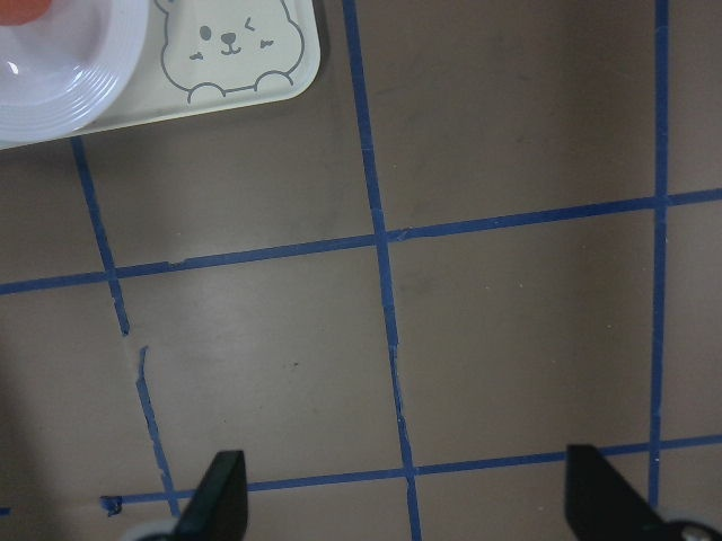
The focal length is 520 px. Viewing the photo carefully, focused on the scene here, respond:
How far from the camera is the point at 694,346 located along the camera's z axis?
50.1cm

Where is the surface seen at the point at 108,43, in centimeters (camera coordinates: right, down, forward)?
(-21.4, -18.5, 42.9)

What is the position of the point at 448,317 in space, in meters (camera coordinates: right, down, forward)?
(0.076, 0.048, 0.493)

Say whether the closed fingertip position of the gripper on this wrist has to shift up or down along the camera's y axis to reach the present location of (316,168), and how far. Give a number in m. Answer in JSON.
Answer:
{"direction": "up", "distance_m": 0.147}

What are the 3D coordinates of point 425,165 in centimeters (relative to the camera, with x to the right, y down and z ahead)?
(5.1, -9.0, 45.9)

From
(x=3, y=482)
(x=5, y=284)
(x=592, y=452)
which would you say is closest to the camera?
(x=592, y=452)

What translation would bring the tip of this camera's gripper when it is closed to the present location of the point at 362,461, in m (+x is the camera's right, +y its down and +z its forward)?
(-0.016, 0.138, 0.369)

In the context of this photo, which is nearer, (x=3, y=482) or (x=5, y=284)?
(x=5, y=284)

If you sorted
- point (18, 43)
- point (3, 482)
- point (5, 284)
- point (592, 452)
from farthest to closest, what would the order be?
point (3, 482), point (5, 284), point (18, 43), point (592, 452)

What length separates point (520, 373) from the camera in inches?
19.98

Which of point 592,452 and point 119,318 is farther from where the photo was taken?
point 119,318

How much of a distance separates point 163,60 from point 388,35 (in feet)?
0.619

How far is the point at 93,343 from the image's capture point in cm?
48.9

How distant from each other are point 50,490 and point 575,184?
59.3 centimetres

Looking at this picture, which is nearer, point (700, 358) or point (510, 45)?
point (510, 45)

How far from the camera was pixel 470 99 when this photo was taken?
1.461 feet

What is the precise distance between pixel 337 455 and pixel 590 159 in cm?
37.1

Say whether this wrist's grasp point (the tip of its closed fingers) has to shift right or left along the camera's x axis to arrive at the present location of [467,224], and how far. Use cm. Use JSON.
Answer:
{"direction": "right", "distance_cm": 7.9}

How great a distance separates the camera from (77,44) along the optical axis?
429 millimetres

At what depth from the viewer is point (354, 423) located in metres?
0.519

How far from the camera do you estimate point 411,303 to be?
19.27 inches

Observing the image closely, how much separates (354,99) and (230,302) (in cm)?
21.5

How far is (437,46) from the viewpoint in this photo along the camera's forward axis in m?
0.434

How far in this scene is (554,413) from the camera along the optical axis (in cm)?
51.8

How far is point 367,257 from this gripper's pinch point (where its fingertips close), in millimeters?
326

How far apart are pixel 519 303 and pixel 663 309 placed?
0.138 meters

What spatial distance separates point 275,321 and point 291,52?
9.40 inches
